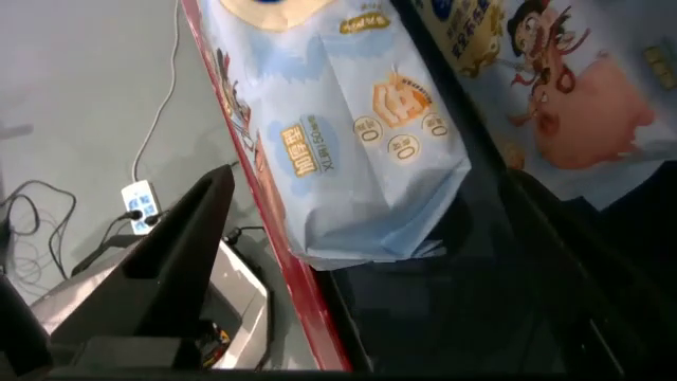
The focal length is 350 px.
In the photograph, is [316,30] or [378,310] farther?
[378,310]

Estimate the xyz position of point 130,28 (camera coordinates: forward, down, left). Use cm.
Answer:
(136.2, -64.2, 81.9)

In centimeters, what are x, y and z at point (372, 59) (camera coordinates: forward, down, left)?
(12.7, -4.8, -1.3)

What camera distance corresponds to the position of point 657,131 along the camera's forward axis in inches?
5.10

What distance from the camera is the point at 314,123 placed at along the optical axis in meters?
0.118

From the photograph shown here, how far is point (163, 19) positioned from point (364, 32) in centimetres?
154.9

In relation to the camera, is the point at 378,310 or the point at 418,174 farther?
the point at 378,310

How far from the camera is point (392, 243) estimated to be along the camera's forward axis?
116 millimetres

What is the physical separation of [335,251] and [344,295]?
104 mm

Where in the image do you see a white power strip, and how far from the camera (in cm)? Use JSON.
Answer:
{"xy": [139, 201], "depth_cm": 116.0}

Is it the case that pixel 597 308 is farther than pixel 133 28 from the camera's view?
No

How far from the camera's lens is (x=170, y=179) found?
1176 mm

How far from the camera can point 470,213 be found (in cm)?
21.7

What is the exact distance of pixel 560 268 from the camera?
86mm

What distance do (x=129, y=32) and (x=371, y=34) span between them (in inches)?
62.49

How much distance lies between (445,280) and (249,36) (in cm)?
16.8

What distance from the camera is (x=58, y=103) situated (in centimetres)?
128.8

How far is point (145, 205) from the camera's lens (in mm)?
1152
